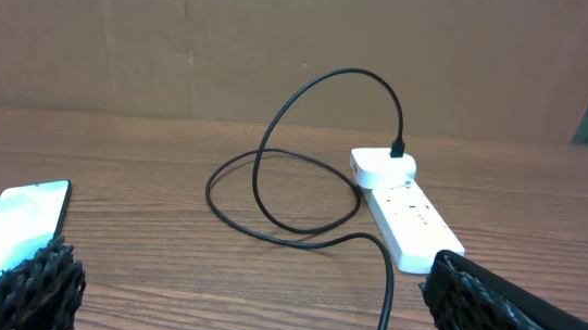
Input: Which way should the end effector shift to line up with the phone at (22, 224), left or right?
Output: left
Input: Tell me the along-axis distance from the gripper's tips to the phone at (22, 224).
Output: 21.8cm
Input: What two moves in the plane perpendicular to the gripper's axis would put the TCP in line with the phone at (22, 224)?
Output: left by 24.7cm, down by 16.0cm
